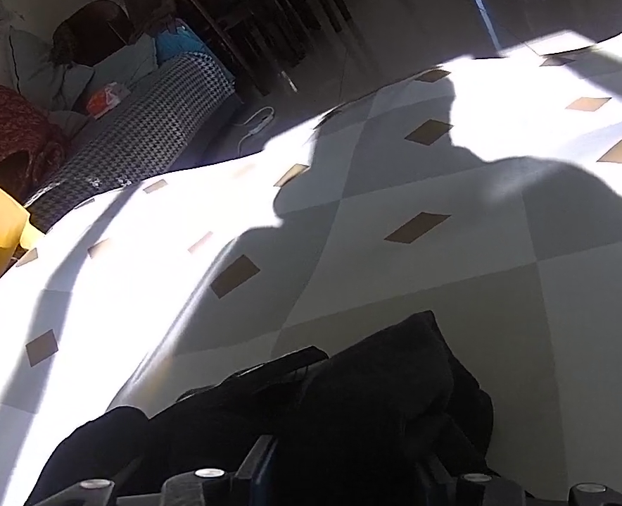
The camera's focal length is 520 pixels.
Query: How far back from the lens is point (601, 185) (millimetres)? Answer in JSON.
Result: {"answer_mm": 301}
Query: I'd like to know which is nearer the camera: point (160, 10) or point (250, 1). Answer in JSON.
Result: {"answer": "point (160, 10)"}
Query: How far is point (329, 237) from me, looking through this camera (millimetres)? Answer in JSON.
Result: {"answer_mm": 454}
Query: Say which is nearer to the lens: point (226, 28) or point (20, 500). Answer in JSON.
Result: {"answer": "point (20, 500)"}
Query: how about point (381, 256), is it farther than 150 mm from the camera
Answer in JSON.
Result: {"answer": true}
